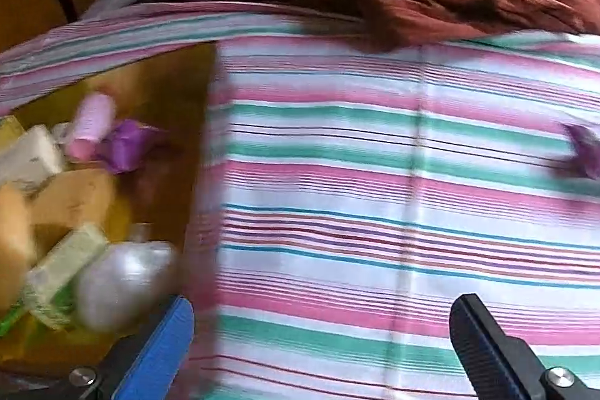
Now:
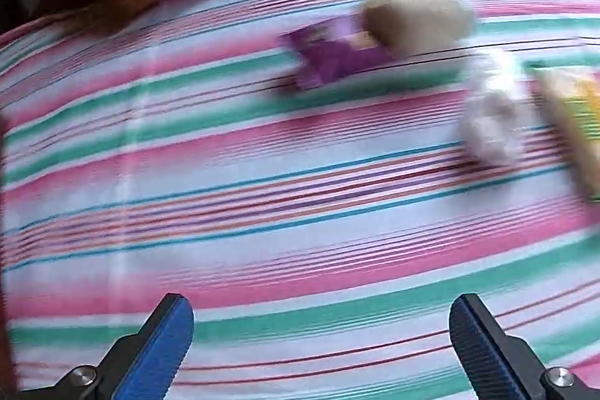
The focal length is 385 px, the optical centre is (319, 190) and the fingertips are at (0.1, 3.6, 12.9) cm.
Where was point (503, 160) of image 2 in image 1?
out of view
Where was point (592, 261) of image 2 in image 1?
out of view
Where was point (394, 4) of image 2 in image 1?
out of view
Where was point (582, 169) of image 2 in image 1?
out of view
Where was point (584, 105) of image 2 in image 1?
out of view
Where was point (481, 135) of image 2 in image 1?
out of view
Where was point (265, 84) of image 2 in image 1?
[540, 160]
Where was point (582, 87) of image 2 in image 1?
out of view
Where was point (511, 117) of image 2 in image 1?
out of view
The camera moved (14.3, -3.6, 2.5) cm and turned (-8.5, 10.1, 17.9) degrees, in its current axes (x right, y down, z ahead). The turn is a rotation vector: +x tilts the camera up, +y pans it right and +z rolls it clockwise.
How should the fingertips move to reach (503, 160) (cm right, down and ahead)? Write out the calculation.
In image 1: out of view, so can't triangulate
Depth ~ 19.7 cm
Right of the camera ~ 10.3 cm
Down from the camera ~ -1.7 cm
From the fingertips = (right, down, depth) - fingertips = (10.3, -1.7, 19.7) - (0.1, 3.6, 12.9) = (10.2, -5.3, 6.8) cm
Between the fingers? no
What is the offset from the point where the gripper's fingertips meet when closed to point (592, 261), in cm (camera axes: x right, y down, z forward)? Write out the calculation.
In image 1: out of view, so can't triangulate
Depth ~ 17.3 cm
Right of the camera ~ 15.3 cm
Down from the camera ~ 4.0 cm
From the fingertips = (right, down, depth) - fingertips = (15.3, 4.0, 17.3) - (0.1, 3.6, 12.9) = (15.2, 0.4, 4.4) cm
Between the fingers? no
